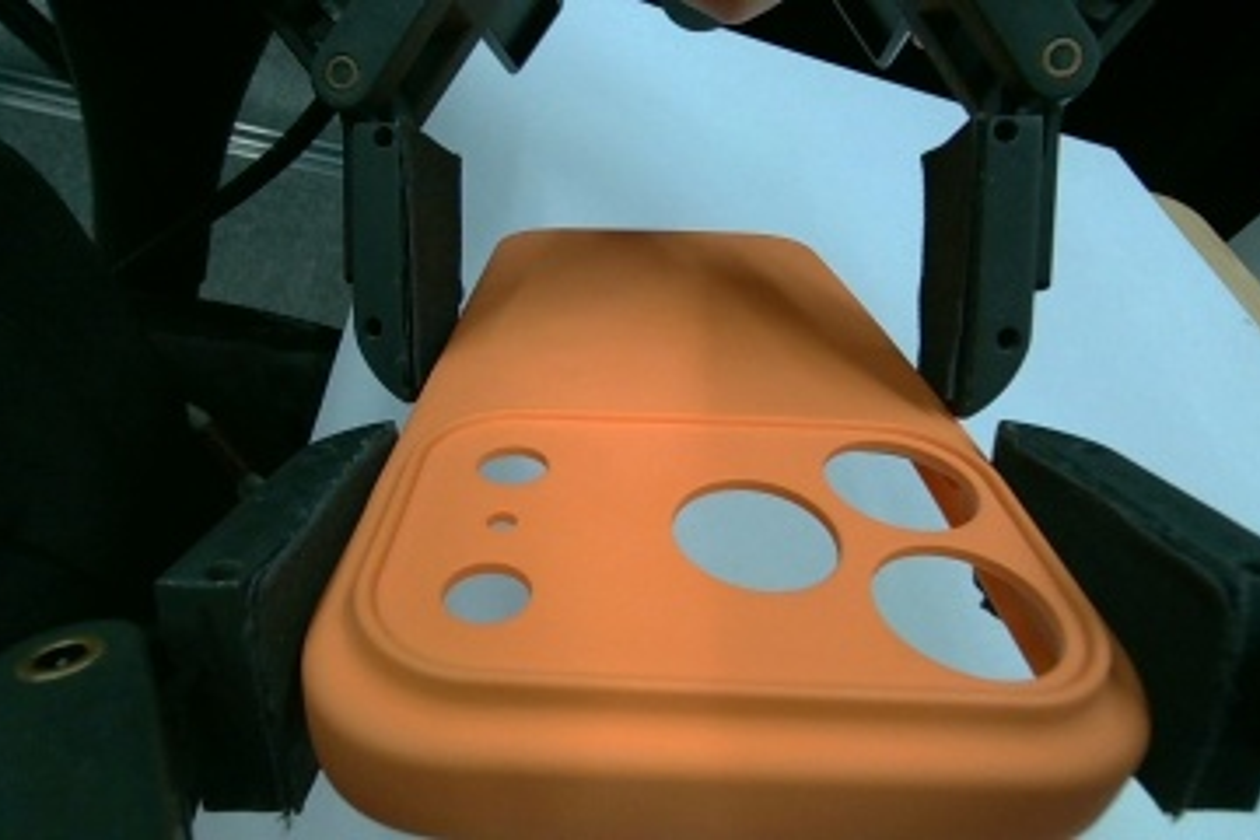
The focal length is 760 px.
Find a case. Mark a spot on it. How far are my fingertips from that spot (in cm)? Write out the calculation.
Where the fingertips would meet: at (689, 463), depth ~ 11.2 cm
Case: at (712, 579), depth ~ 6.6 cm
Ahead = object depth - fingertip depth = 6.6 - 11.2 = -4.6 cm
Right of the fingertips ~ -0.2 cm
Down from the fingertips ~ 0.7 cm
Distance = sqrt(ahead**2 + right**2 + down**2) = sqrt((-4.6)**2 + (-0.2)**2 + 0.7**2) = 4.7 cm
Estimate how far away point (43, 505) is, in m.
0.21
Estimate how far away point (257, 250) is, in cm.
114.5
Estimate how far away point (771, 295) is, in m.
0.14
